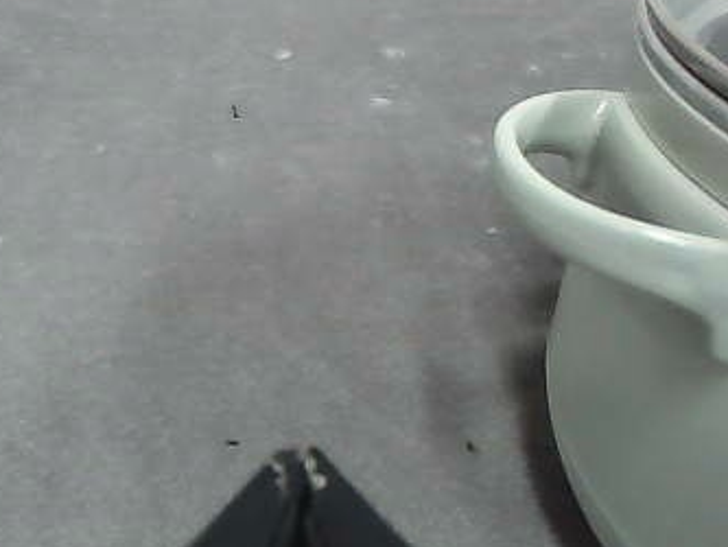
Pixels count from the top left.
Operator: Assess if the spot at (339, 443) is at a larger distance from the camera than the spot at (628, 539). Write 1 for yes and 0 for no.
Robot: 1
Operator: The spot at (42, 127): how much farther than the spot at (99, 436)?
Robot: 0.179 metres
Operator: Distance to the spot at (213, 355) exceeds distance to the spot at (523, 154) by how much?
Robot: 0.114 metres
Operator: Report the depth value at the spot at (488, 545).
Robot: 0.279 metres
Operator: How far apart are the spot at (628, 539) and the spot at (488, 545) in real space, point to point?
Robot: 0.043 metres
